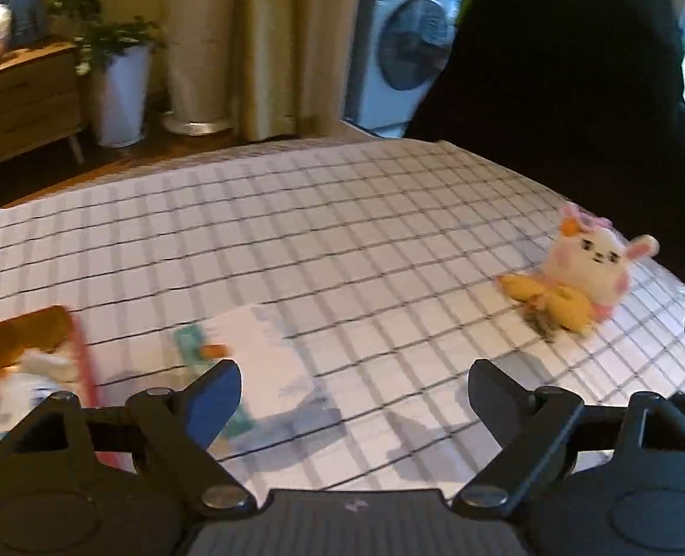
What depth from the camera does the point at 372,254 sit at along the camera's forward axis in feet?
1.608

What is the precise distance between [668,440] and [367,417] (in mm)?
285

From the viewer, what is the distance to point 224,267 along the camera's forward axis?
0.448 m

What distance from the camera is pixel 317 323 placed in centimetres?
40.6

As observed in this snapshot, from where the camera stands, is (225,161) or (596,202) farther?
(596,202)

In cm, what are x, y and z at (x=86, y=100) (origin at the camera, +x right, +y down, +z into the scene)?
(-97.7, -65.9, 137.6)

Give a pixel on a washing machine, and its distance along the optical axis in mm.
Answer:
(407, 51), 1798 mm

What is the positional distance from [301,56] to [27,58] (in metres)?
1.036

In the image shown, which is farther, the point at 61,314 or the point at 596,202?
the point at 596,202

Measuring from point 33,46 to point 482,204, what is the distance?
1.665 m

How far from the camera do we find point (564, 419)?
8.3 cm

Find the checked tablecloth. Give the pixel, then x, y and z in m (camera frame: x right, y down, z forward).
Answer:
[335, 228], at (-0.008, -0.059, 0.520)

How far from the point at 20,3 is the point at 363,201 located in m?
1.603

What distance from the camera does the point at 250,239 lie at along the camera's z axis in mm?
486

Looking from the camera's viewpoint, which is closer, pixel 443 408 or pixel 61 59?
pixel 443 408

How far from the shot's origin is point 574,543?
0.146 feet

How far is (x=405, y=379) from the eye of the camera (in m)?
0.369

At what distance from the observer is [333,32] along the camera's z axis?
4.804ft

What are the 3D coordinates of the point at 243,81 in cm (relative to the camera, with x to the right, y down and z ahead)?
(-37.7, -73.5, 152.0)
